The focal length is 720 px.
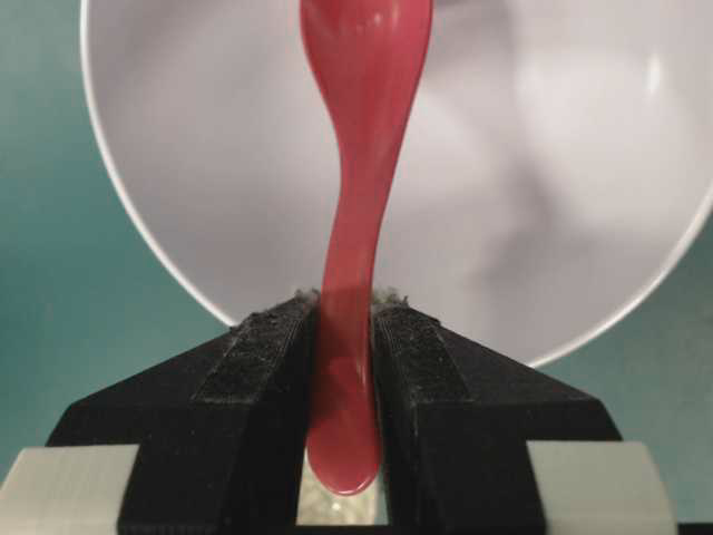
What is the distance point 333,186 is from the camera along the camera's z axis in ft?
0.714

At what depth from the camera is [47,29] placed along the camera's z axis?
0.255 metres

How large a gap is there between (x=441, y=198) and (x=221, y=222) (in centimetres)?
6.6

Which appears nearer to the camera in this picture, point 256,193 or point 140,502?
point 140,502

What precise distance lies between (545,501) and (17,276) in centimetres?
28.5

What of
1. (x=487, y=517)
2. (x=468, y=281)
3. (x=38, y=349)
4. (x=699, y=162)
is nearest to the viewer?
(x=487, y=517)

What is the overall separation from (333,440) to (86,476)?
3.15 inches

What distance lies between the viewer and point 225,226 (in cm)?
20.1

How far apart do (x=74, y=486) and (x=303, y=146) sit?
157mm

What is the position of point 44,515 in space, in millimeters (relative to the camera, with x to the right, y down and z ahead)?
(-30, 23, 70)

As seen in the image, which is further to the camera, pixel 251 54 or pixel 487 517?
pixel 251 54

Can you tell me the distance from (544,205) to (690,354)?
3.05 inches

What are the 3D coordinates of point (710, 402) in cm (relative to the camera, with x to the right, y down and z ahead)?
(11.6, 4.0, 23.4)

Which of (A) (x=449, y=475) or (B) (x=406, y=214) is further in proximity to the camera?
(B) (x=406, y=214)

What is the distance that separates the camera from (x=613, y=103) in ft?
0.593

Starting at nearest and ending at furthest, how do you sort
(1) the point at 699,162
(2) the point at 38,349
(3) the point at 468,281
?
(1) the point at 699,162, (3) the point at 468,281, (2) the point at 38,349

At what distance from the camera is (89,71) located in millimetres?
175

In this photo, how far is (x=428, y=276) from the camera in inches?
8.22

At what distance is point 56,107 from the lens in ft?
0.875

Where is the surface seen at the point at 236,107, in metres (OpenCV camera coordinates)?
(-0.033, -0.049, 0.207)

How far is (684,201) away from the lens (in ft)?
0.519

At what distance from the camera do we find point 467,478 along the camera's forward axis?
0.074 m
